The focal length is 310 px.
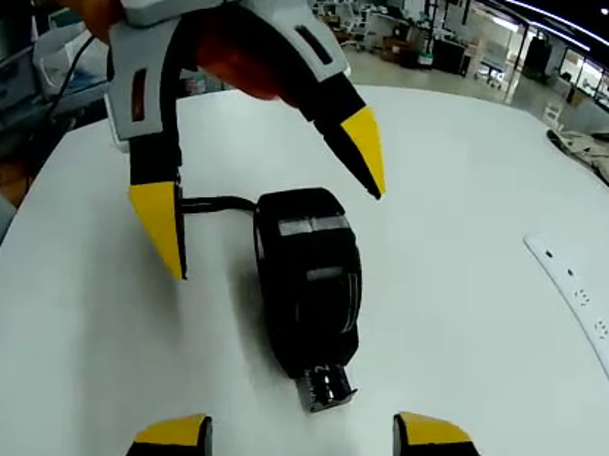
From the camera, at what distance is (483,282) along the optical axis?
22.8 cm

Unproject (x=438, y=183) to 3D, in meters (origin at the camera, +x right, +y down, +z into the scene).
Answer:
(0.152, -0.055, 0.329)

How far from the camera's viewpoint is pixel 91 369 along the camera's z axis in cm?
15.4

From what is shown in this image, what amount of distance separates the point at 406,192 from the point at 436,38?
4.928 metres

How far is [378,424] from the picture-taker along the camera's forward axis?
0.146 metres

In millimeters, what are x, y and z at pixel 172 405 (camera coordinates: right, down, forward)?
(-78, 100, 146)

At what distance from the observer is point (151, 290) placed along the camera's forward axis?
20.4 cm

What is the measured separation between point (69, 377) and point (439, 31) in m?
5.453

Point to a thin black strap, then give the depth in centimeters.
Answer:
[218,203], 27.0 centimeters

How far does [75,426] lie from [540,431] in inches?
12.37

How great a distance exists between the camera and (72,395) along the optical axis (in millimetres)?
137

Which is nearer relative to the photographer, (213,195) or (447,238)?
(447,238)

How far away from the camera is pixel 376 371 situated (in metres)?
0.170

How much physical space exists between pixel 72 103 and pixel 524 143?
48.72 inches

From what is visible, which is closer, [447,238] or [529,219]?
[447,238]

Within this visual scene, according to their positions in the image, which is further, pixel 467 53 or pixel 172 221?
pixel 467 53

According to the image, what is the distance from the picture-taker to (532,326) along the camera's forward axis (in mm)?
196

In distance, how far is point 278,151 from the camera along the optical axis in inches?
13.82
